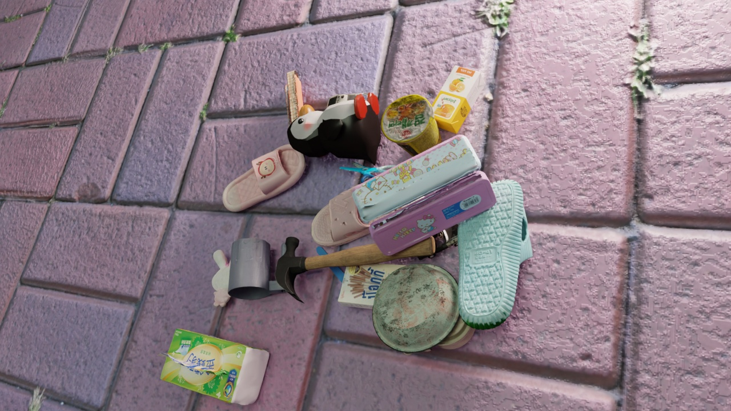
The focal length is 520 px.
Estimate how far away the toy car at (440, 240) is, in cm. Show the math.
Edges: (417, 257), (457, 237)
True span across the line of sight ≈ 7.9 cm
Apparent span = √((457 − 417)² + (257 − 237)²) = 45 px
Distance = focal length × true span / apparent span = 520 × 7.9 / 45 = 91.3 cm
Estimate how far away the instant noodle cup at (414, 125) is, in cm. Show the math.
Edges: (398, 98), (424, 151)
True span across the line of sight ≈ 11.0 cm
Apparent span = √((424 − 398)² + (151 − 98)²) = 59 px
Distance = focal length × true span / apparent span = 520 × 11.0 / 59 = 96.9 cm
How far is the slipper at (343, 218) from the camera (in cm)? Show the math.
Edges: (364, 183), (315, 242)
True span across the line of sight ≈ 14.6 cm
Apparent span = √((364 − 315)² + (242 − 183)²) = 77 px
Distance = focal length × true span / apparent span = 520 × 14.6 / 77 = 98.6 cm
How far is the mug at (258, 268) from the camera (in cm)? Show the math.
Edges: (255, 238), (255, 299)
True span across the line of sight ≈ 12.4 cm
Apparent span = 299 − 238 = 61 px
Distance = focal length × true span / apparent span = 520 × 12.4 / 61 = 105.7 cm
